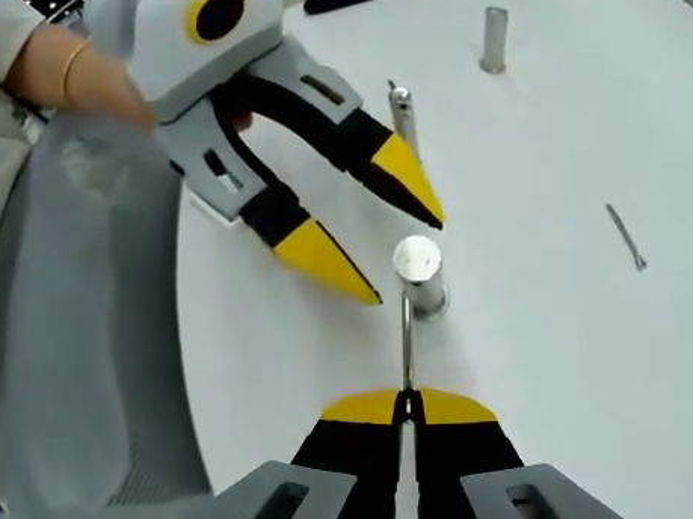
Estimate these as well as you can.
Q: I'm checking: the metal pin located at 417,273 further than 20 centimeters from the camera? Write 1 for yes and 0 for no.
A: 0
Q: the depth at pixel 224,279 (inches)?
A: about 8.7 inches
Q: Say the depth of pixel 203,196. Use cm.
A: about 12.3 centimeters
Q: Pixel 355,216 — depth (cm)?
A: about 21.2 centimeters
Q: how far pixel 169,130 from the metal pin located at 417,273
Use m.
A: about 0.126 meters
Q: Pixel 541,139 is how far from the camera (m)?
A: about 0.196 meters
